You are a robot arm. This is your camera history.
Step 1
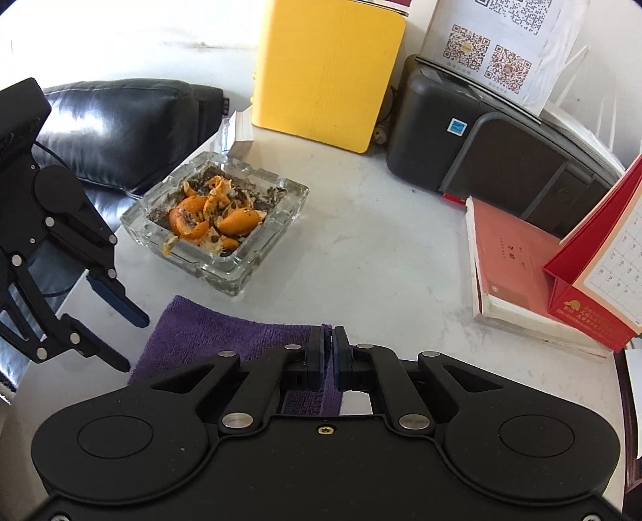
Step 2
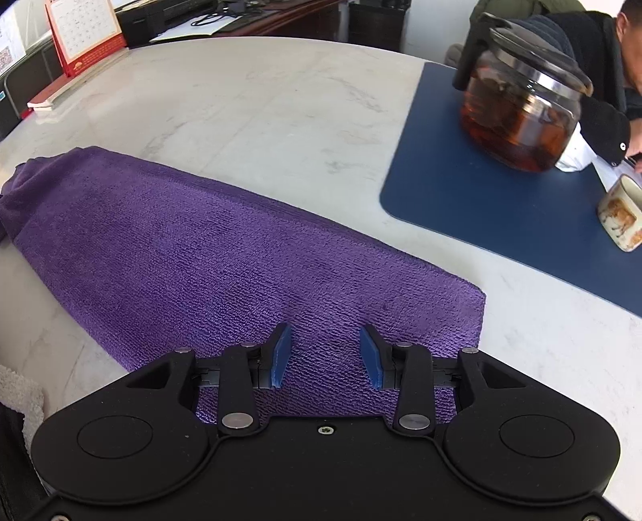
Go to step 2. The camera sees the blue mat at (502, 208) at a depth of 22.5 cm.
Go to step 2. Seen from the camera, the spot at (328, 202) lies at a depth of 22.0 cm.
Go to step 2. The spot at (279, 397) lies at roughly 13.3 cm from the camera.
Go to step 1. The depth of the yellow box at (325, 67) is 34.2 cm.
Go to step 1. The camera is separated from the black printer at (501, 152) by 30.9 cm.
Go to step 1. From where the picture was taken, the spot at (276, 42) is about 32.2 cm away.
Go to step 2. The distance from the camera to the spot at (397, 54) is 41.6 cm.
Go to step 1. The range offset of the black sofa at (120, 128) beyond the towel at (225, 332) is 28.4 cm.
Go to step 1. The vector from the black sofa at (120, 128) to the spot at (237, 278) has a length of 54.8 cm.
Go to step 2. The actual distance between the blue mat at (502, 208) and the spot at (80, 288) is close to 34.8 cm.
